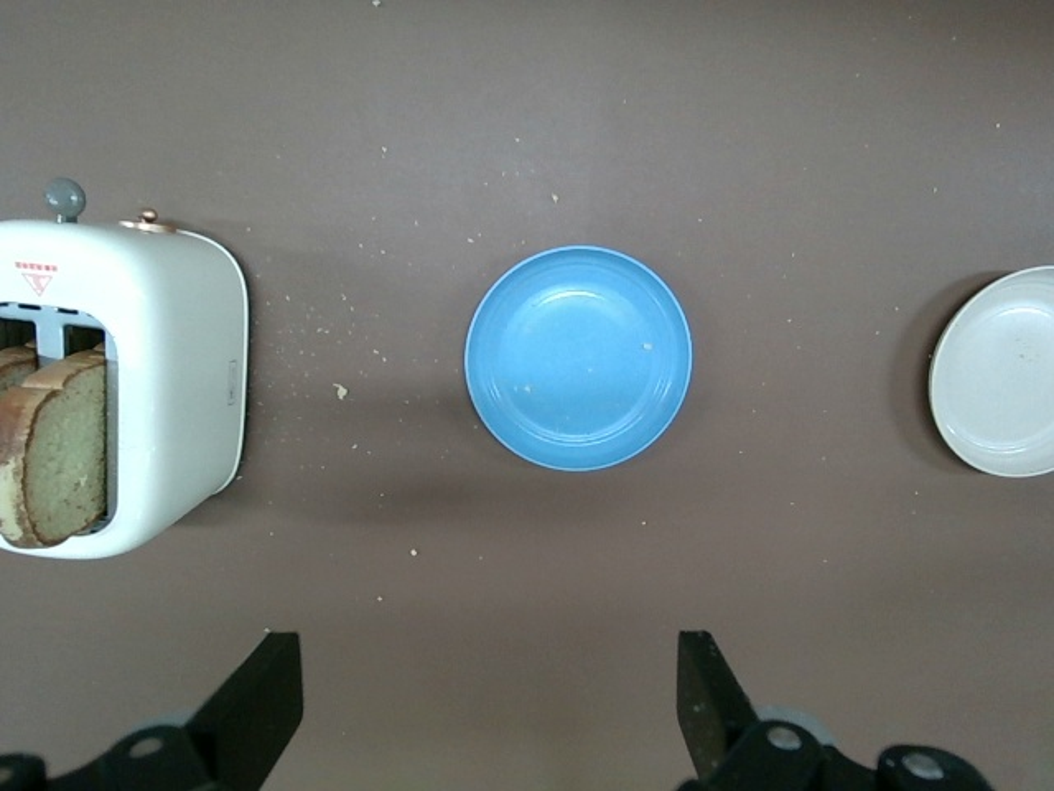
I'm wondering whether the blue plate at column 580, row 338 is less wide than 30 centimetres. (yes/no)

Yes.

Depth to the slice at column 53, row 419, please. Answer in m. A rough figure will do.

0.36 metres.

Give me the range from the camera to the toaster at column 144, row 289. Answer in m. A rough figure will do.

0.40 metres.

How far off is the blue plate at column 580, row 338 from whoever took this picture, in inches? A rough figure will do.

22 inches.

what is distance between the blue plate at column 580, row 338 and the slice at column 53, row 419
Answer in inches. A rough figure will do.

15 inches.

